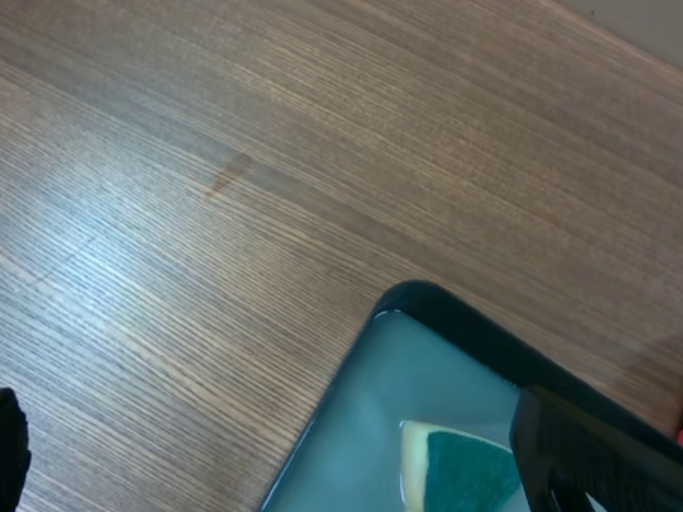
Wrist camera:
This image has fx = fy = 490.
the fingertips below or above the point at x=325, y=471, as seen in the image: above
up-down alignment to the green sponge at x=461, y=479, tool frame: 12.6 cm down
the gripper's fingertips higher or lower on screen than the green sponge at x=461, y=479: higher
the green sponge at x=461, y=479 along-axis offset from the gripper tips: 8.3 cm
